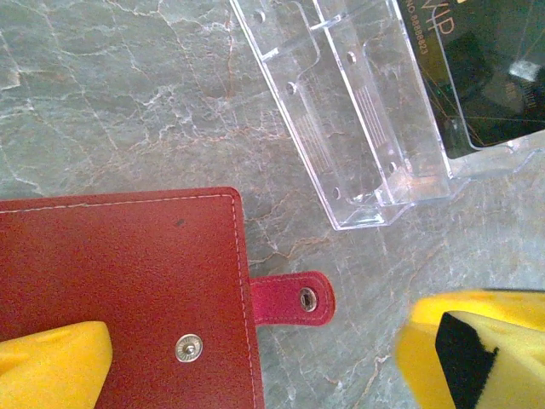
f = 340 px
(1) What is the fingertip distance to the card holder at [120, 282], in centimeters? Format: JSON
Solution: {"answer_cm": 4.9}
